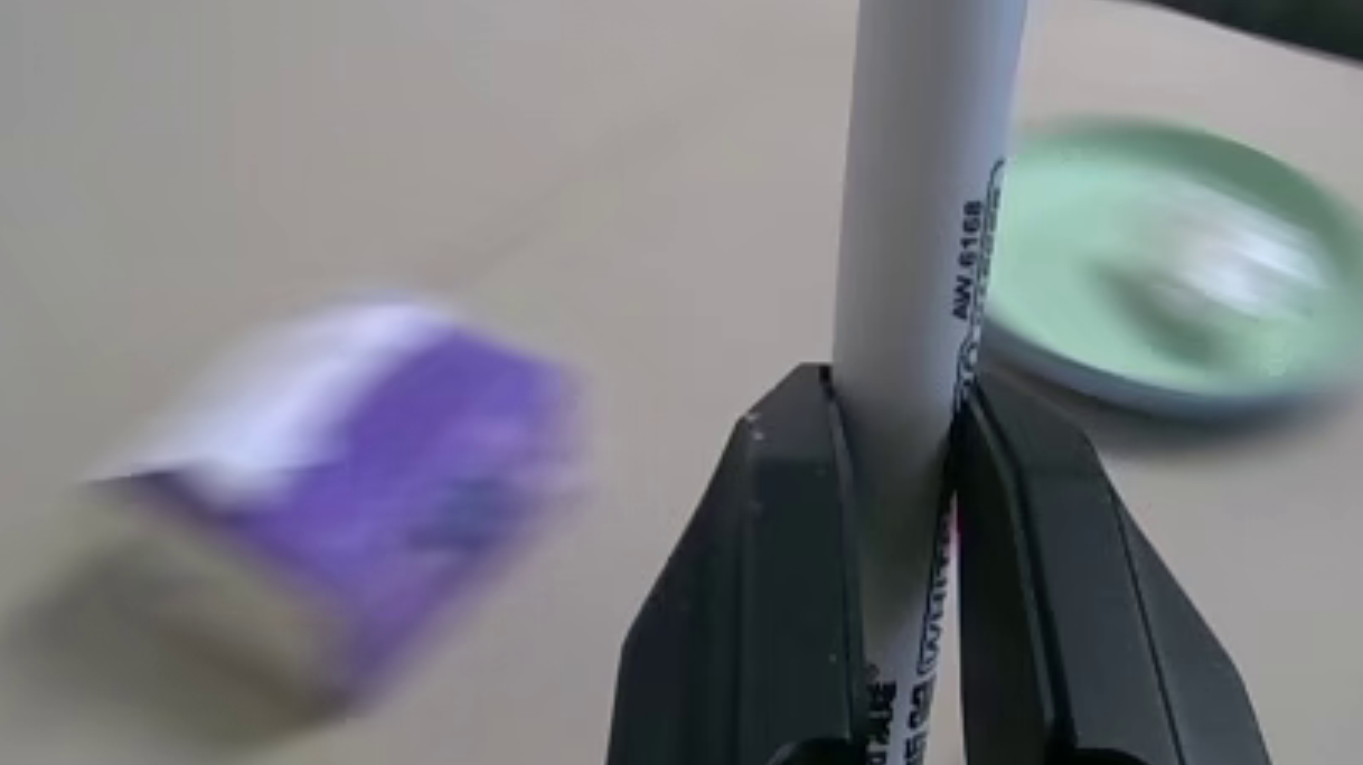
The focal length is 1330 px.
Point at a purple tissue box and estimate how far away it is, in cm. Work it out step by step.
Location: (367, 457)
Endpoints: (191, 633), (480, 337)
Span in pixels = √((480 − 191)² + (633 − 337)²) = 414 px
True span ≈ 13.8 cm
Depth = focal length × true span / span in pixels = 1330 × 13.8 / 414 = 44.3 cm
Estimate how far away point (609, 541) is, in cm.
48.3
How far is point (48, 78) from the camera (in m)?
0.756
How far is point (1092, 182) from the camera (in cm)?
64.9
